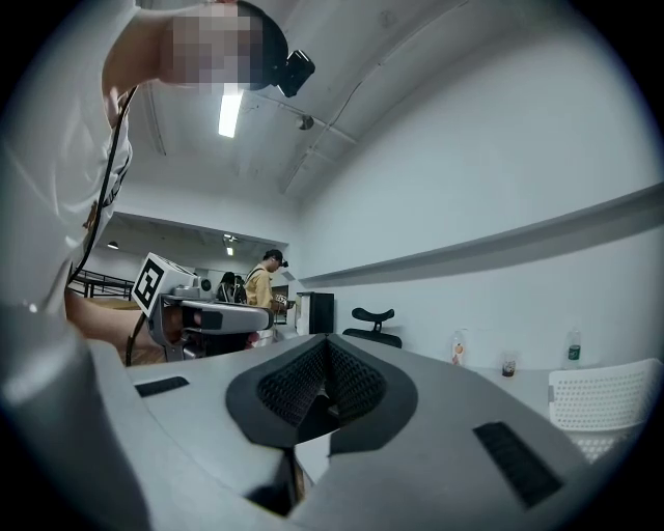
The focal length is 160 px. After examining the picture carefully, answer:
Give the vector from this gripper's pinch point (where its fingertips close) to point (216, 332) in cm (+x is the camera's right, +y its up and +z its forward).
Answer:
(-11.3, -2.4, 3.2)

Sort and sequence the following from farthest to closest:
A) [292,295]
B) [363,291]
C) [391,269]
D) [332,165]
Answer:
[292,295] > [332,165] > [363,291] > [391,269]

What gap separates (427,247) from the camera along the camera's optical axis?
34.82 inches

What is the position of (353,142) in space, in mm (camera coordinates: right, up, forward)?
(304, 1431, 1628)

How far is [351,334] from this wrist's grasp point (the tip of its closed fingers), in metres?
1.27

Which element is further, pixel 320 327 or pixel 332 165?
pixel 332 165

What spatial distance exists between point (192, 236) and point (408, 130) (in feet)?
23.48

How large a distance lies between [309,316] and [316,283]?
107.3 centimetres

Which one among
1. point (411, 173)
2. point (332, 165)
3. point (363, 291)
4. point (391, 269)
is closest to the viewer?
point (411, 173)

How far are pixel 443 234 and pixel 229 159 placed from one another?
3.03 m

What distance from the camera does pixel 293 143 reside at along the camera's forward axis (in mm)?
1876

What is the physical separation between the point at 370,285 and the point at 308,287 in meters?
1.31

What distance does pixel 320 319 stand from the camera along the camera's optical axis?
1.66 meters

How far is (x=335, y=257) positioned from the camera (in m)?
1.75

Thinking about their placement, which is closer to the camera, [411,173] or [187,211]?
[411,173]

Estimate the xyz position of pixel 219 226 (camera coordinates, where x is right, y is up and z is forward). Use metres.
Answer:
(-1.701, 0.528, 2.139)

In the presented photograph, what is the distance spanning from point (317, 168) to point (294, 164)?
0.43m

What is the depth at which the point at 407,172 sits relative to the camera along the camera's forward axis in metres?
1.06

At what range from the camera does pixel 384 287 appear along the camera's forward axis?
1317 mm

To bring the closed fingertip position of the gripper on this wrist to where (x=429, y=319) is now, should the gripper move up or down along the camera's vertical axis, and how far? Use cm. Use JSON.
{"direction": "down", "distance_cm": 35.8}

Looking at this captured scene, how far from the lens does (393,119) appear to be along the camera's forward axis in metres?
1.20

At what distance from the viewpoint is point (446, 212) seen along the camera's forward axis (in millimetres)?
796

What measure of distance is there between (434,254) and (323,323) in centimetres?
129.3

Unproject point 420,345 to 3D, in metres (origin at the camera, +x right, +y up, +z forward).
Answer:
(0.656, -0.608, 0.938)

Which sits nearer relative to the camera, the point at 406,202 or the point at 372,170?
the point at 406,202

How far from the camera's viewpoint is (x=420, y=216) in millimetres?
951

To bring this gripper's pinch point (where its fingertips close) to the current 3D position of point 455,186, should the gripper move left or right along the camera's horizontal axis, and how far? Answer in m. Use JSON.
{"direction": "right", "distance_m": 0.782}
